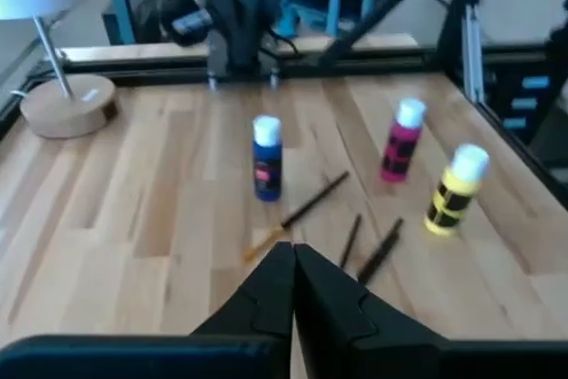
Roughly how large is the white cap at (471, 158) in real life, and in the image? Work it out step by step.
Real size ≈ 3.4 cm
Opposite edges: (464, 181), (476, 145)
Size in pixels = √((476 − 464)² + (181 − 145)²) = 38 px
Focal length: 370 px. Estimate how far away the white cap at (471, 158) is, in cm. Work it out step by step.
Distance from the camera = focal length × real size ÷ size in pixels = 370 × 3.4 ÷ 38 = 33.1 cm
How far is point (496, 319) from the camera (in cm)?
32.6
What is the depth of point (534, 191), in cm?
44.0
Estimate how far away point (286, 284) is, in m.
0.078
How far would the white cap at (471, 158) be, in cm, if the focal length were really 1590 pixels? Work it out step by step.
Distance from the camera = focal length × real size ÷ size in pixels = 1590 × 3.4 ÷ 38 = 142.3 cm
